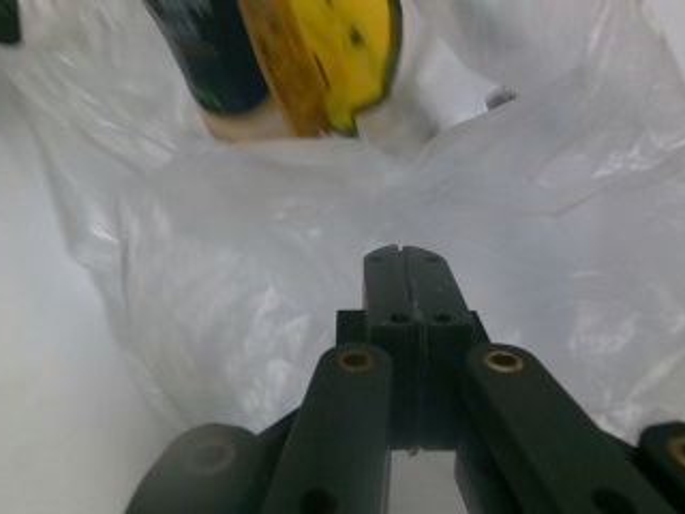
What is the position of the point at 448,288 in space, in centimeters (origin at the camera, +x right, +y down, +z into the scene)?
(2.0, 0.6, 8.9)

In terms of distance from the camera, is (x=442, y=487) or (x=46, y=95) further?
(x=46, y=95)

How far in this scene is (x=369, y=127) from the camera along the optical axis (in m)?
0.22

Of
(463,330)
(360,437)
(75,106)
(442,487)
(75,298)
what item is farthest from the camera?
(75,106)

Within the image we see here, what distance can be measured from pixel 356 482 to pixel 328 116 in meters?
0.20

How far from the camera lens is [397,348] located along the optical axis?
0.259ft

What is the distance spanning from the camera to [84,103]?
10.08 inches

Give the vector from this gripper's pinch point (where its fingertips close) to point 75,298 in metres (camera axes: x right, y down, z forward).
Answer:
(-0.121, 0.011, 0.081)

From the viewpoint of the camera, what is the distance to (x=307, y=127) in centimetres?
21.5

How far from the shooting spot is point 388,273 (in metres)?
0.10

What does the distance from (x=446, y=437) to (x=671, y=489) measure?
0.03m

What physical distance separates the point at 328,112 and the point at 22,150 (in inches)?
6.28

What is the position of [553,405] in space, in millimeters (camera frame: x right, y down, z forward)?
(27, 19, 59)

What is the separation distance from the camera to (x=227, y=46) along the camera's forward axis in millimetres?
169

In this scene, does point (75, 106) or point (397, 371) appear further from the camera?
point (75, 106)

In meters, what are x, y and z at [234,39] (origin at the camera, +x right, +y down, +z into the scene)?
(-0.039, -0.078, 0.168)

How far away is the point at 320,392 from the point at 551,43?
0.710 feet

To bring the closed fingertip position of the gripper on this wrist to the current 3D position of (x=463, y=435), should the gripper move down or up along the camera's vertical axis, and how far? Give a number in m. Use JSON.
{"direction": "down", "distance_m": 0.022}

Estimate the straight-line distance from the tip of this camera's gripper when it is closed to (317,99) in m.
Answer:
0.13

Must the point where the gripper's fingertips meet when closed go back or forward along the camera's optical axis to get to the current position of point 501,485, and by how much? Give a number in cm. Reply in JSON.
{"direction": "back", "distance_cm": 5.3}

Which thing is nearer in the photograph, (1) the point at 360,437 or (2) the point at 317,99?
(1) the point at 360,437

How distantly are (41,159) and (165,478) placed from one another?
0.781ft

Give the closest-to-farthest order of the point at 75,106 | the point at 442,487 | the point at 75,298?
the point at 442,487 → the point at 75,298 → the point at 75,106

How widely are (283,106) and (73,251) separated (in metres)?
0.11

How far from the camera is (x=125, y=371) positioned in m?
0.17

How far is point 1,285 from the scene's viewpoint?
0.666ft

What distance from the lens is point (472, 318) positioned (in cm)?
7.9
